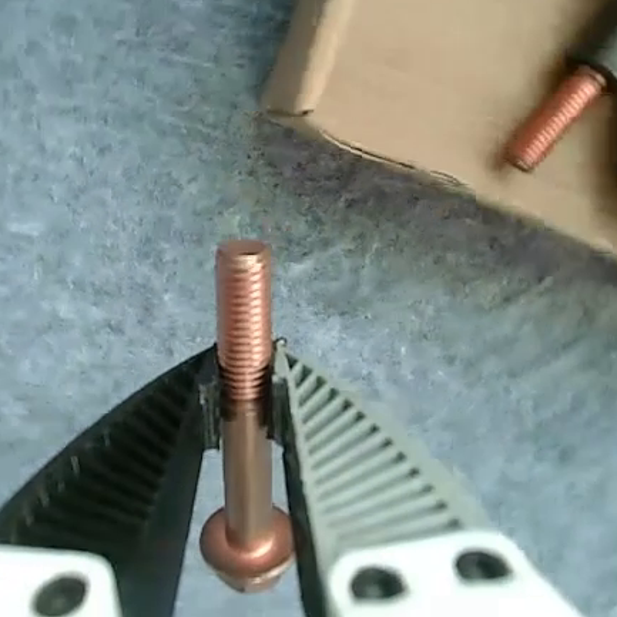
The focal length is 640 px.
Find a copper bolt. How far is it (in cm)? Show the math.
Position in the image: (576, 94)
Endpoints: (511, 165), (597, 71)
Span in pixels = √((597 - 511)² + (165 - 71)²) = 127 px
True span ≈ 3.7 cm
Depth = focal length × true span / span in pixels = 640 × 3.7 / 127 = 18.6 cm
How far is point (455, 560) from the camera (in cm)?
7.8
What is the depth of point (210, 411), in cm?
12.1
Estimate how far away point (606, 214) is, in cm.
20.3
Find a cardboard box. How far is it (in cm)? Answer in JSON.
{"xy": [426, 40], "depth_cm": 18.4}
